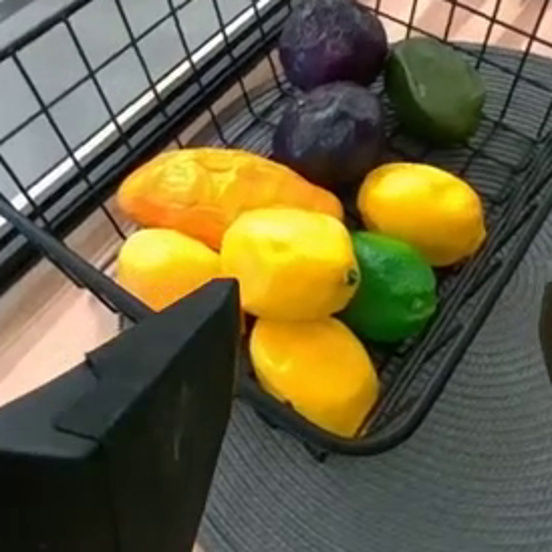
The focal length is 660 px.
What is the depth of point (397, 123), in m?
0.415
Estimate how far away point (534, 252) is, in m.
0.364
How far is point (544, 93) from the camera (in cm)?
43.4
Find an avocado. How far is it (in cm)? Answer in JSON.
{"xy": [436, 93], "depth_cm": 39.2}
